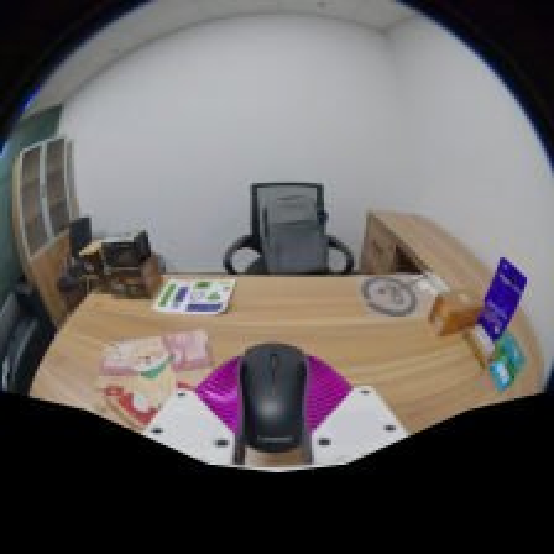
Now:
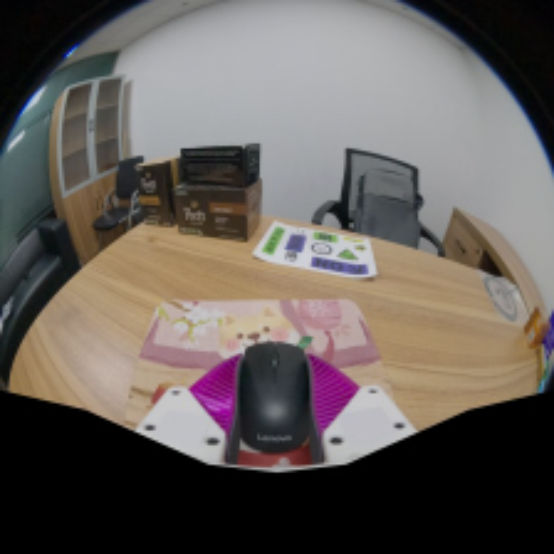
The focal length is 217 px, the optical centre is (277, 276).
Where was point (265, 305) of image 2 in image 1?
[155, 339]
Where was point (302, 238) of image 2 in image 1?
[186, 289]
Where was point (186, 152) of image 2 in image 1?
[105, 245]
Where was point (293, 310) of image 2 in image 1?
[167, 340]
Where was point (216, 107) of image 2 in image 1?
[143, 162]
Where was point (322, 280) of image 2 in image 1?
[190, 319]
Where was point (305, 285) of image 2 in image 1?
[178, 324]
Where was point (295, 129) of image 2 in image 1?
[211, 172]
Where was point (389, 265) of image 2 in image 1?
[245, 298]
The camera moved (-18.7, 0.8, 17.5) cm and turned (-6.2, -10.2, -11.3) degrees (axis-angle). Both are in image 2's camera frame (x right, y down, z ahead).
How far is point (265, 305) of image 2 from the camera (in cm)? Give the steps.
In image 1: (155, 339)
Lens distortion: too large to triangulate
Depth ~ 26.3 cm
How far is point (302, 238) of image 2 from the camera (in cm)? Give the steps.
In image 1: (186, 289)
Lens distortion: too large to triangulate
Depth ~ 40.3 cm
